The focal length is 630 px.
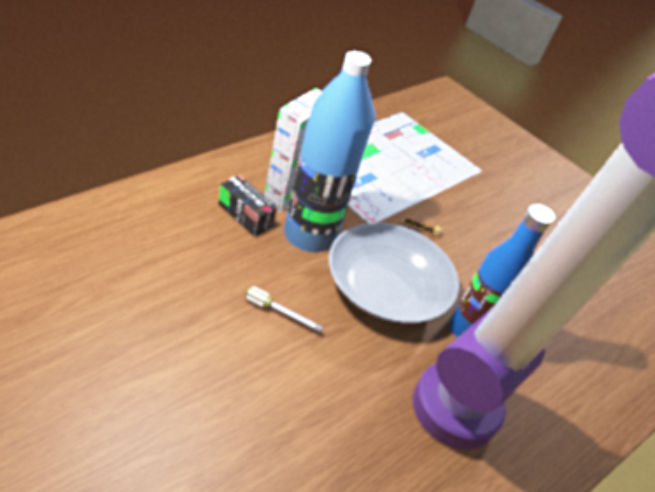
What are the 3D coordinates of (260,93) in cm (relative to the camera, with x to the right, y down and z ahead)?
(-28.8, -64.7, 266.1)

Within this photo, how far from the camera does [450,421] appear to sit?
788mm

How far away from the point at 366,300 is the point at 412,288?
8.2cm

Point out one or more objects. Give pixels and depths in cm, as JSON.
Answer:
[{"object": "bottle", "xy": [331, 158], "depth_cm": 85.9}, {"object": "box", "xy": [247, 205], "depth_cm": 96.2}, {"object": "screwdriver", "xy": [268, 303], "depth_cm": 87.5}]

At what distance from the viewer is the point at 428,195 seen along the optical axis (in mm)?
1149

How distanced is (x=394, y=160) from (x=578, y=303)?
62.5cm

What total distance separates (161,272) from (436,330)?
40.8 cm

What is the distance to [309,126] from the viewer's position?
0.860 metres

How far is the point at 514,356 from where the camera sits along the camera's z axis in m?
0.695

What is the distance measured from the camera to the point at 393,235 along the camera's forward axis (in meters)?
1.011

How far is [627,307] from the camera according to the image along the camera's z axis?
3.452 feet

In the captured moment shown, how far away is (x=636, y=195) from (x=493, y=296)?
34.3cm

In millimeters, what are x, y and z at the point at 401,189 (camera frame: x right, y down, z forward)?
(130, -100, 1144)

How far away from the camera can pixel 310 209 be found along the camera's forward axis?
0.927 meters

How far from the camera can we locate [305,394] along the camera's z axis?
807 mm
